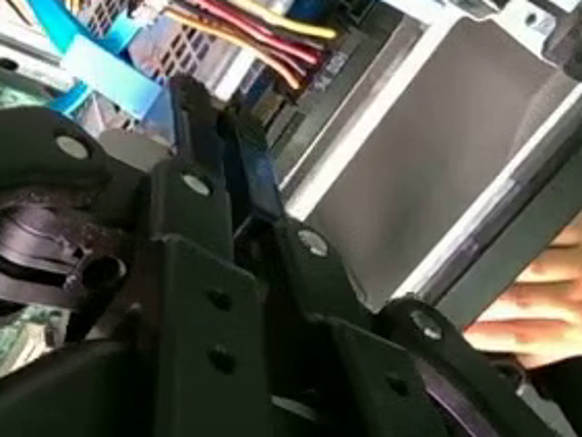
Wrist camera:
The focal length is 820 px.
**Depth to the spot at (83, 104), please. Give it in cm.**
Around 29.5 cm.

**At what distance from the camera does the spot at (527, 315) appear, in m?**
Around 0.498 m.

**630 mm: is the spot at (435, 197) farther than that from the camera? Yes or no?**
No.

